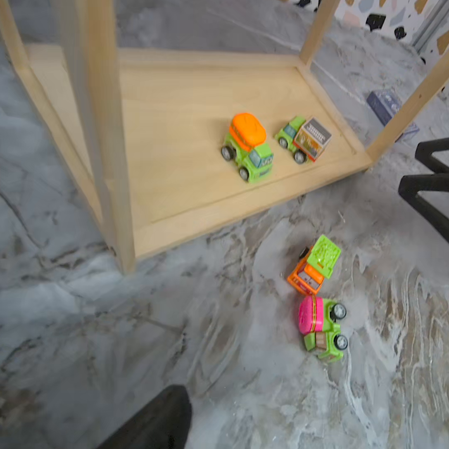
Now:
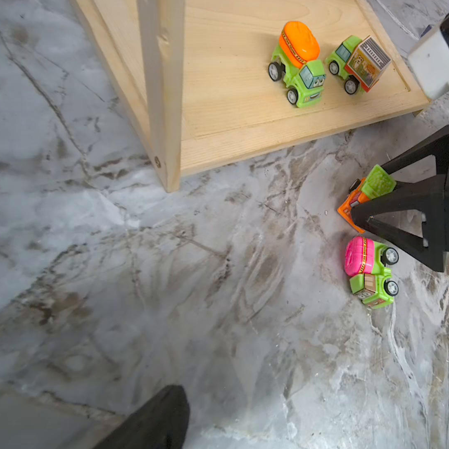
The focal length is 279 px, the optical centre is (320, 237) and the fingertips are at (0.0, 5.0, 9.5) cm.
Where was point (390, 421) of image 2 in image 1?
out of view
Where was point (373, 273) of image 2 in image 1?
[323, 330]
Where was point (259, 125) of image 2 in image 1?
[214, 203]
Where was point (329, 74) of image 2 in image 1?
[278, 150]
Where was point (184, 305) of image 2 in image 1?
[140, 386]
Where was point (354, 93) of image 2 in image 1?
[302, 163]
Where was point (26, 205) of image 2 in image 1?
out of view
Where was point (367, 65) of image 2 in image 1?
[310, 141]
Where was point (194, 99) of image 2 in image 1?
[149, 187]
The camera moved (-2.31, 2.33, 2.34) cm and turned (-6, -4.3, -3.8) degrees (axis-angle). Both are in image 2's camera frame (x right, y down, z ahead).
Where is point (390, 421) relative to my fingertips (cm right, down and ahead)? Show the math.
Same point in image 1: out of view, so can't triangulate
Depth ≈ 20.6 cm
Right of the camera ≈ 5.2 cm
Down from the camera ≈ 12.7 cm
Offset = (right, down, depth) - fingertips = (5.2, 12.7, 20.6) - (0.0, 5.0, 9.5) = (5.2, 7.7, 11.1) cm
If I closed now, would that point be between the fingertips? no
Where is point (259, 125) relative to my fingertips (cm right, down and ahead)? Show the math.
Same point in image 1: (214, 203)
Lens distortion: small, but non-square pixels can throw off triangulation
Depth ≈ 21.0 cm
Right of the camera ≈ -4.6 cm
Down from the camera ≈ -7.9 cm
Offset = (right, down, depth) - fingertips = (-4.6, -7.9, 21.0) - (0.0, 5.0, 9.5) = (-4.6, -12.9, 11.5) cm
If I closed now, would that point be between the fingertips? no
